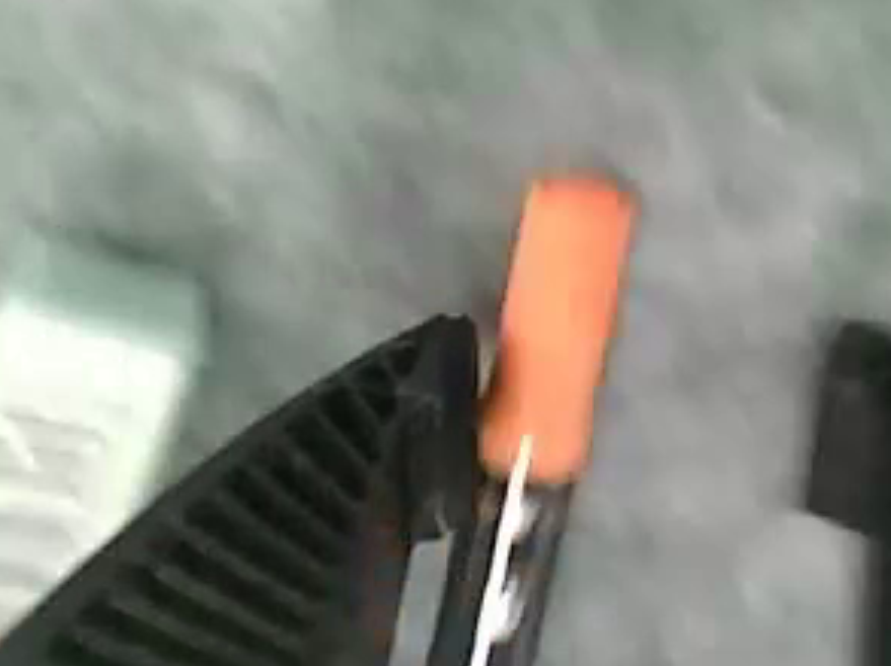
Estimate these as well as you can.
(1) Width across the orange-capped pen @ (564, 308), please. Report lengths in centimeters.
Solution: 1.0 cm.
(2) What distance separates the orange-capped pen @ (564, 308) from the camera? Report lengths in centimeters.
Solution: 11.9 cm.
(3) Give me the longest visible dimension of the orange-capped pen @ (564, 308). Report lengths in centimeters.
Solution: 2.7 cm.
